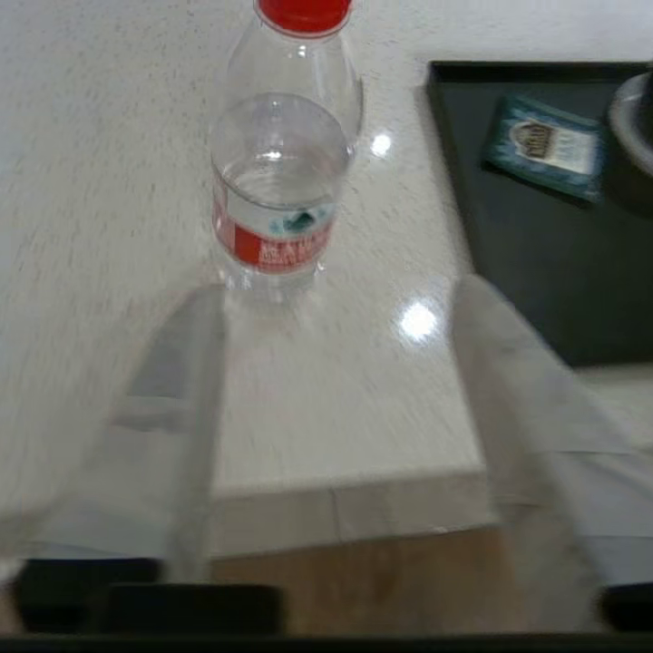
The teal packet has a width of 89 mm.
Of the bottle and the teal packet, the one in front from the camera's view is the bottle.
